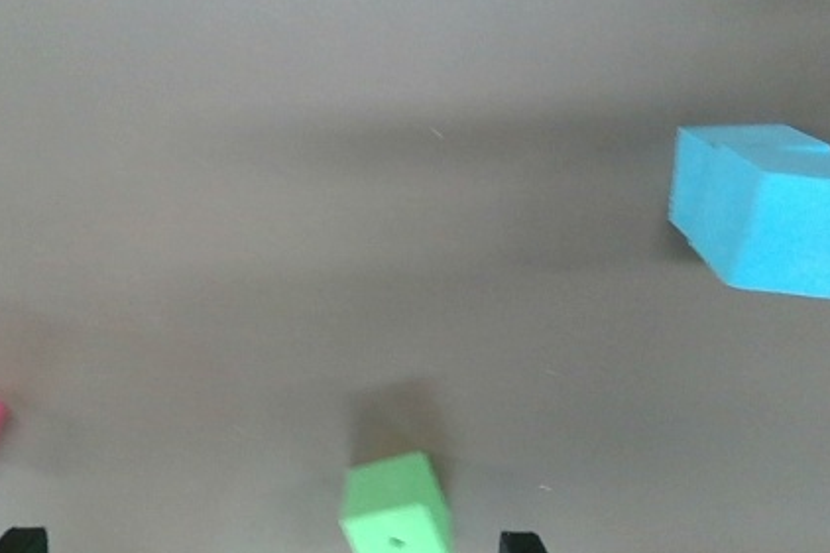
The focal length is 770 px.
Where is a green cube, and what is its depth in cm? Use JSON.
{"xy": [394, 518], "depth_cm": 51.5}
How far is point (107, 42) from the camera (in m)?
0.476
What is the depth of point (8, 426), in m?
0.589
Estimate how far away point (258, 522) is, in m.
0.599
